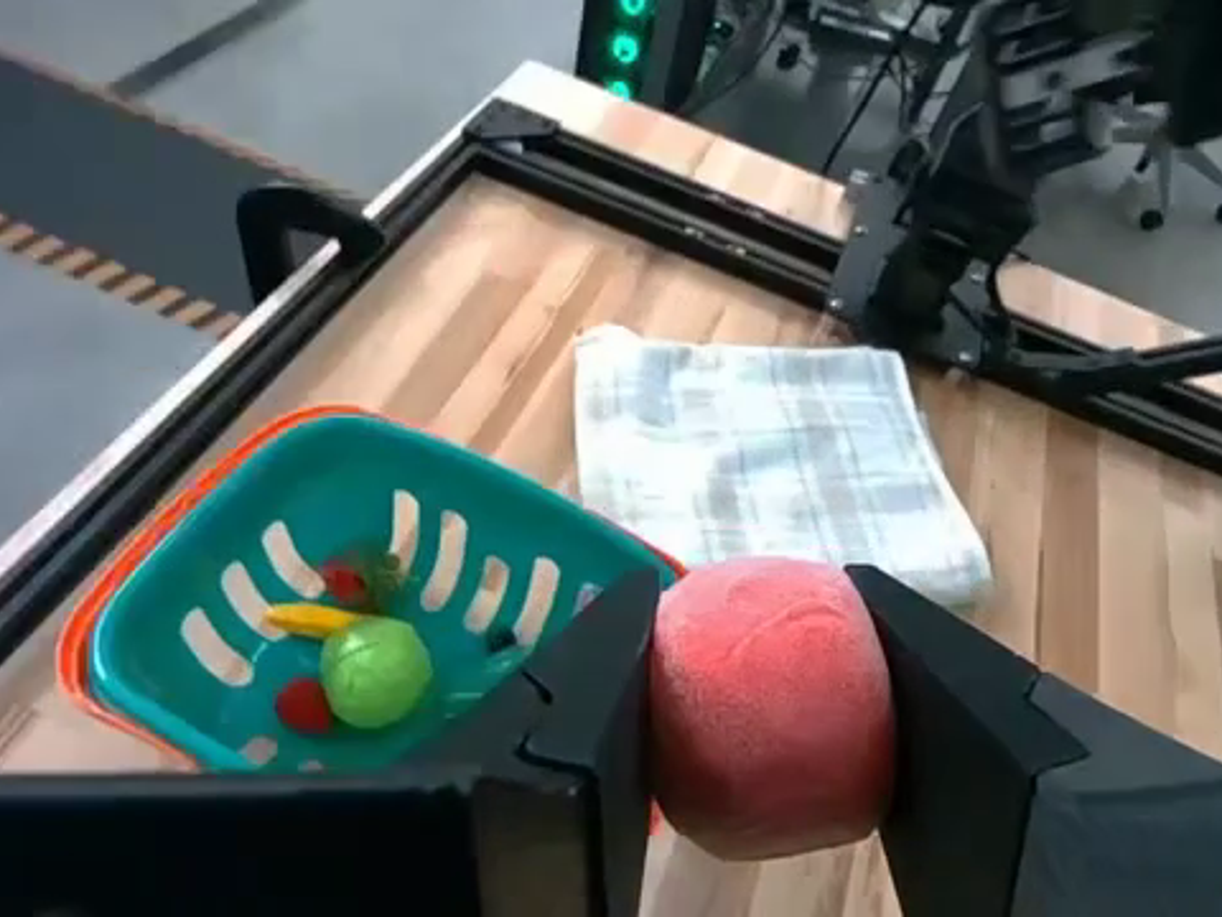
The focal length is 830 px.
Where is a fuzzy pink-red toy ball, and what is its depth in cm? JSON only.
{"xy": [772, 699], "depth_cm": 7.9}
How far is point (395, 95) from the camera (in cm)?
215.3
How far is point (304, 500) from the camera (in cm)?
39.4
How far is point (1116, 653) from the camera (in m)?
0.517
